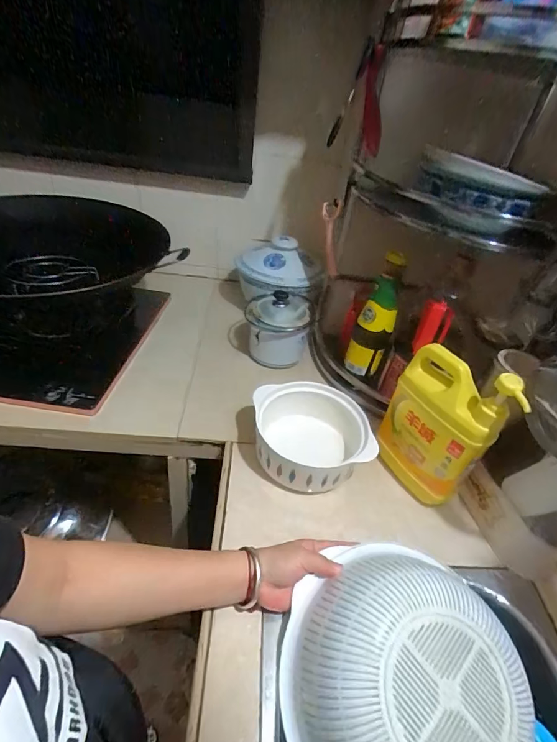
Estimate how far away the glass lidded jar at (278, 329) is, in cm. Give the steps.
Opposite edges: (278, 289), (278, 369)
True span ~ 17.0 cm
Span in the image = 369 - 289 = 80 px
Focal length ~ 380 px
Distance from the camera = focal length * true span / span in the image = 380 * 17.0 / 80 = 80.8 cm
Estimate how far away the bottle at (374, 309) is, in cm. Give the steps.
Opposite edges: (397, 252), (358, 376)
True span ~ 23.6 cm
Span in the image = sqrt((397 - 358)**2 + (376 - 252)**2) = 130 px
Distance from the camera = focal length * true span / span in the image = 380 * 23.6 / 130 = 69.0 cm
